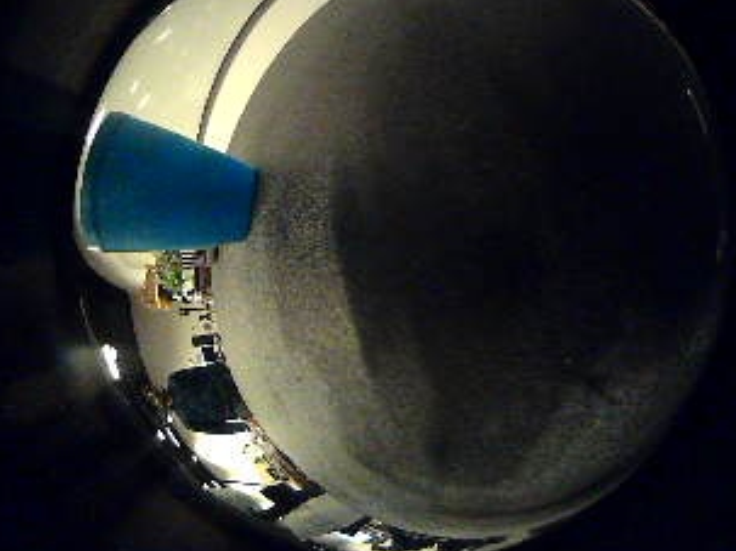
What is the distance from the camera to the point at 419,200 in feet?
0.116

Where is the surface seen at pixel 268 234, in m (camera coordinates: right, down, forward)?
(-0.053, -0.019, 0.090)

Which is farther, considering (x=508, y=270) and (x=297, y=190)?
(x=297, y=190)

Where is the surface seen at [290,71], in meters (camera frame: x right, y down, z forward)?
(-0.090, -0.184, 0.099)

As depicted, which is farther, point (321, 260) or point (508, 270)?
point (321, 260)

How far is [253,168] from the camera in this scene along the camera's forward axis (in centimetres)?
10.0

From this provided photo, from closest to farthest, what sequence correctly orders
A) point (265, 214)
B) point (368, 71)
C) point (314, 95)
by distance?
point (368, 71) < point (314, 95) < point (265, 214)

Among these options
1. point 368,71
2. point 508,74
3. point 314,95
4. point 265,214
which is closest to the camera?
point 508,74

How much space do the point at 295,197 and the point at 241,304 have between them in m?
0.130

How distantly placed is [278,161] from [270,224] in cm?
3.6

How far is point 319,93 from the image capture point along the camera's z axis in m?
0.060

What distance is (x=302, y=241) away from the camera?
6.7 cm

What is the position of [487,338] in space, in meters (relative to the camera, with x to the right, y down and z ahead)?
(0.022, 0.013, 0.030)

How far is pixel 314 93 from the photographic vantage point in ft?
0.206

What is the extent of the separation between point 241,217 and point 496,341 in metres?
0.131

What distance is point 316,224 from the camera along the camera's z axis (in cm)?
6.0

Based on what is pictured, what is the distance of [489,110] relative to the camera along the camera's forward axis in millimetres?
21

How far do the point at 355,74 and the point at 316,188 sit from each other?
0.168 feet

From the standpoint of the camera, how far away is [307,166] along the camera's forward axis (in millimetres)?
64

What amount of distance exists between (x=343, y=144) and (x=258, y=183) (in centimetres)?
8.1

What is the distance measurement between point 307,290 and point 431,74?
79 millimetres

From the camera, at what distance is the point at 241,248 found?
14.0 centimetres

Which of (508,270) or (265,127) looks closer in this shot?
(508,270)
